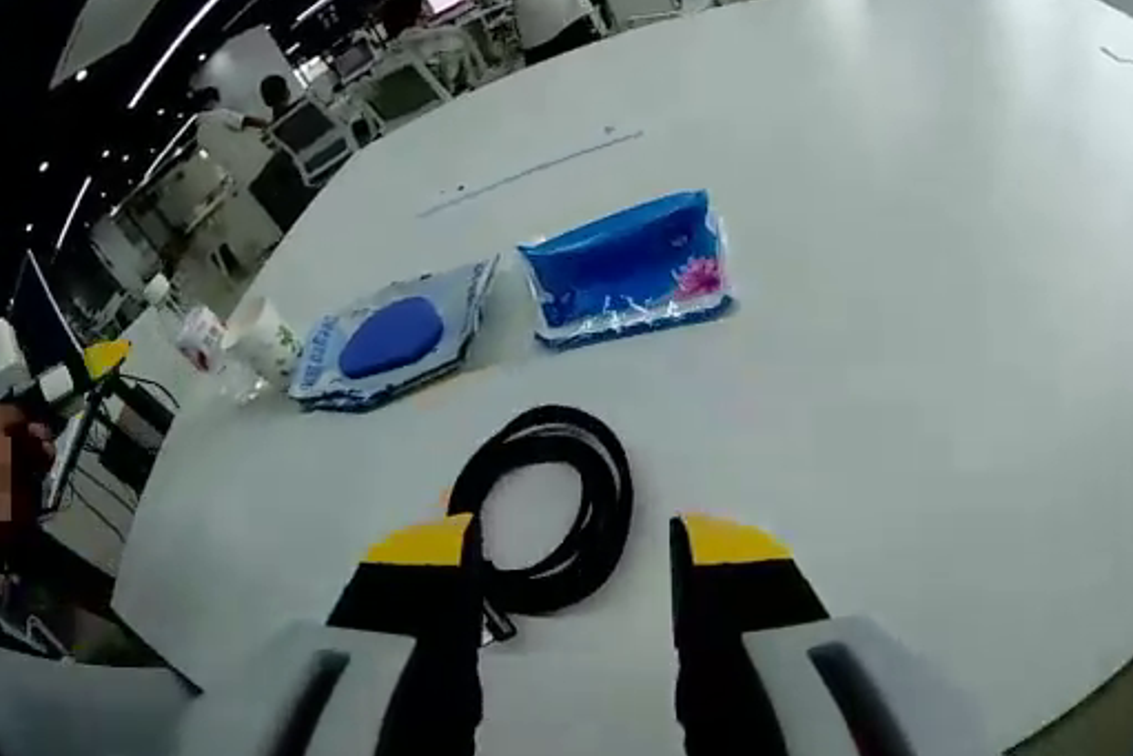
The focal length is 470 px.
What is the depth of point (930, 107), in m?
0.327
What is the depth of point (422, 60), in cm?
208.0
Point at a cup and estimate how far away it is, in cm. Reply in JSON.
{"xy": [260, 340], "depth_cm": 37.1}
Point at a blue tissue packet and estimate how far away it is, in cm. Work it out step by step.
Location: (639, 269)
Edge pixels: (532, 289), (723, 249)
Span in the image = √((723 - 532)² + (289 - 249)²) = 195 px
Real span ≈ 12.9 cm
Depth = focal length · real span / span in the image = 470 · 12.9 / 195 = 31.1 cm
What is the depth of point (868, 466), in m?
0.172
